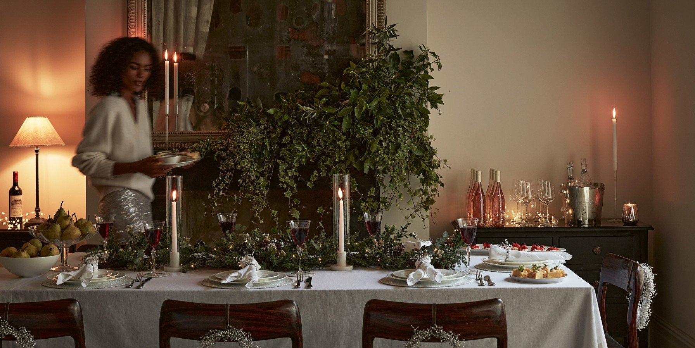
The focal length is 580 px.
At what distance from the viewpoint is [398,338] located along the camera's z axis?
133 centimetres

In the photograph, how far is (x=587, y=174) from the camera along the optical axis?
3473mm

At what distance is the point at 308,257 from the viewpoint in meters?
2.07

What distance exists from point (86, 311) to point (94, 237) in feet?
7.20

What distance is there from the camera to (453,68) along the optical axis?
11.8ft

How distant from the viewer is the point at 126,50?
3.33m

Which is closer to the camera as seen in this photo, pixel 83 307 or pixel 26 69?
pixel 83 307

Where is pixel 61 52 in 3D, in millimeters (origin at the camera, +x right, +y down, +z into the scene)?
(-1867, -794, 3789)

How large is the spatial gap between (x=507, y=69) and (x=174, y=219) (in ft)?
7.80

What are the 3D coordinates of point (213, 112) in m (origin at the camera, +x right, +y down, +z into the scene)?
(-0.77, -0.35, 3.32)

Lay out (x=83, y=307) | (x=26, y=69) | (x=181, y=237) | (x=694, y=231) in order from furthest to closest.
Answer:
1. (x=26, y=69)
2. (x=694, y=231)
3. (x=181, y=237)
4. (x=83, y=307)

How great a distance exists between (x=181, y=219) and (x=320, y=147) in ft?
3.83

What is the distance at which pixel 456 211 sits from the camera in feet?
11.8

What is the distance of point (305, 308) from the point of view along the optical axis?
5.57ft

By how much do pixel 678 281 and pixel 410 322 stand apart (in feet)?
8.20

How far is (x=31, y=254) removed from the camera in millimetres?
1933

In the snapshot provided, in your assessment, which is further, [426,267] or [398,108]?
[398,108]

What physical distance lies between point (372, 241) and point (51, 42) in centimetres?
281

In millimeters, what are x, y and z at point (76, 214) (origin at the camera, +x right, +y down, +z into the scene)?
(-1788, 265, 3824)

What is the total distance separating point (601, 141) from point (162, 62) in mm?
2688

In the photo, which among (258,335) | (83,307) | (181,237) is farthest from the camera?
(181,237)

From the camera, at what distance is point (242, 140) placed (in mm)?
3109
